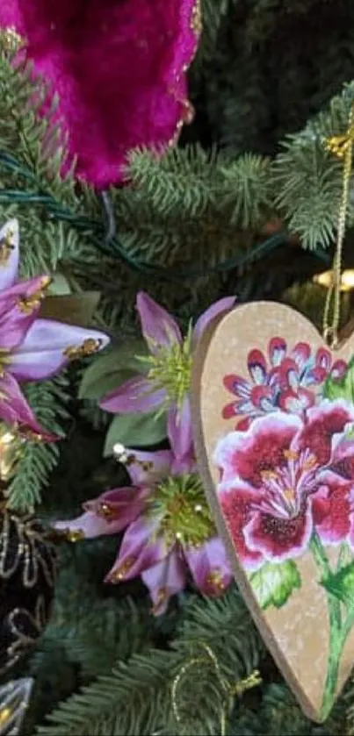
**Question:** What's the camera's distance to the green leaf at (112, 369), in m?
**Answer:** 0.705 metres.

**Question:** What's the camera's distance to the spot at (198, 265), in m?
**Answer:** 0.742 metres.

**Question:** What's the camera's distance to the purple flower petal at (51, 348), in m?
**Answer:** 0.648 metres.

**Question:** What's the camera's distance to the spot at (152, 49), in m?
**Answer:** 0.705 metres.

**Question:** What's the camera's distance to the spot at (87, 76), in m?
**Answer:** 0.713 metres.

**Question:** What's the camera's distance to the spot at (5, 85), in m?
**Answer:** 0.646 metres.

